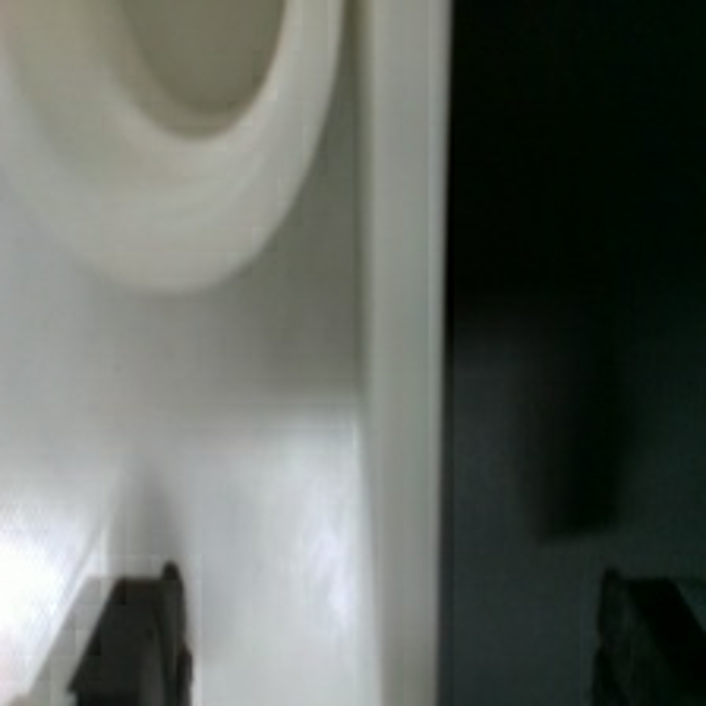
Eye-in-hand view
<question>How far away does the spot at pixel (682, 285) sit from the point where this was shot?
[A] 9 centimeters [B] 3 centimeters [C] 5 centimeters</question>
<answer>[A]</answer>
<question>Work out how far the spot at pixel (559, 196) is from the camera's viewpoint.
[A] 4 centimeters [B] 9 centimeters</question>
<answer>[B]</answer>
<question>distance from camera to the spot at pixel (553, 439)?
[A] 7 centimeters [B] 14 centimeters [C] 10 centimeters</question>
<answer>[C]</answer>
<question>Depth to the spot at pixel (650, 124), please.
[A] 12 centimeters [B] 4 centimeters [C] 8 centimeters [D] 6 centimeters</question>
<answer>[C]</answer>
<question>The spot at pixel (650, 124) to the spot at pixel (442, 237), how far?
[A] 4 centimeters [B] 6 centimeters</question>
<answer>[A]</answer>
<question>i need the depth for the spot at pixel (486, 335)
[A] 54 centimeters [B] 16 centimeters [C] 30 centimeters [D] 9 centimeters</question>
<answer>[D]</answer>
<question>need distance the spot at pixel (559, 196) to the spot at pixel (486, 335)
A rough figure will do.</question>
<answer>2 centimeters</answer>
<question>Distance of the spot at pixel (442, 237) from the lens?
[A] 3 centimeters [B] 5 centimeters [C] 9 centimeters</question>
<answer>[C]</answer>
